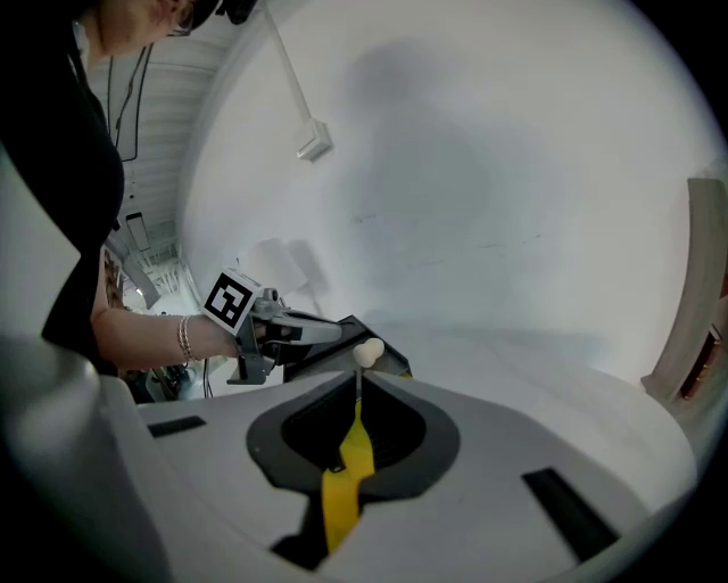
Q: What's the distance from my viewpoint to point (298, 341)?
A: Around 8.7 inches.
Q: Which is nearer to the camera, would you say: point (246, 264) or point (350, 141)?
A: Point (350, 141) is closer.
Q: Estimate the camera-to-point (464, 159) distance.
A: Somewhere near 10.5 inches.
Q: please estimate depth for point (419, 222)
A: Point (419, 222) sits about 14.4 inches away.
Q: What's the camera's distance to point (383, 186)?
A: Its depth is about 14.6 inches.
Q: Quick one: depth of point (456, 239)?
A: Close to 13.4 inches.
